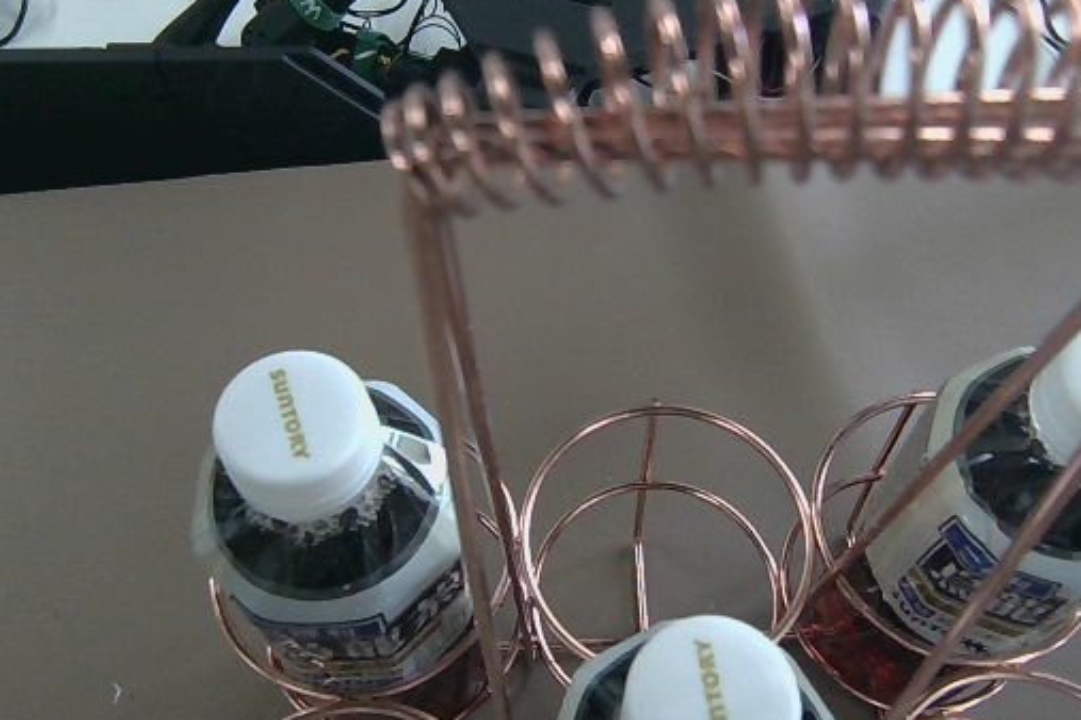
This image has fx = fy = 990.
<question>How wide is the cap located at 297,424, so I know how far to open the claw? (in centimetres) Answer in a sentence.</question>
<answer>In reality, the cap located at 297,424 is 2.9 cm wide.</answer>
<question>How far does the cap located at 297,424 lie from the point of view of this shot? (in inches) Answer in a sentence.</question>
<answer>The cap located at 297,424 appears at a camera distance of 7.5 in.</answer>
